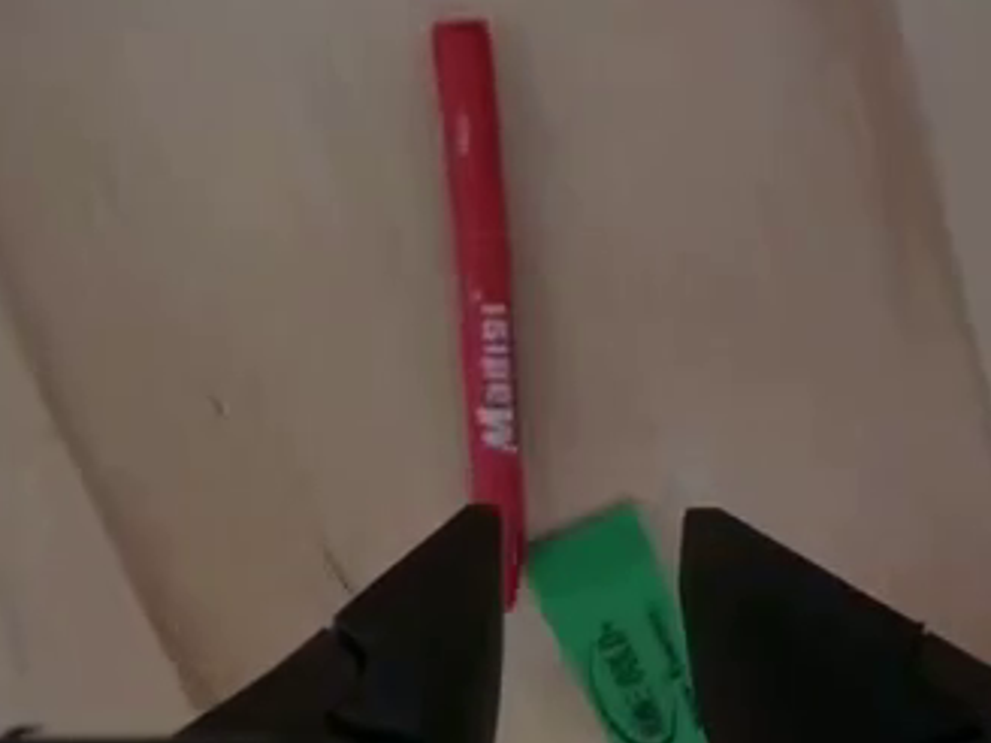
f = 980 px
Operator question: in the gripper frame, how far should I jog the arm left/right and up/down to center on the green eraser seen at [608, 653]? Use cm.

0.4 cm right / 4.1 cm down

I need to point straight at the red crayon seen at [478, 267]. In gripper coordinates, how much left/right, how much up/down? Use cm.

1.7 cm left / 2.3 cm up

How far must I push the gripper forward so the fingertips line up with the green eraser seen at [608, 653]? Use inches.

approx. 1.6 in

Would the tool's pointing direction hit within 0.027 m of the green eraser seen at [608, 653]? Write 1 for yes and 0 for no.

0

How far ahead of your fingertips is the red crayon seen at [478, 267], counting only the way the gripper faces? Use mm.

approx. 46 mm

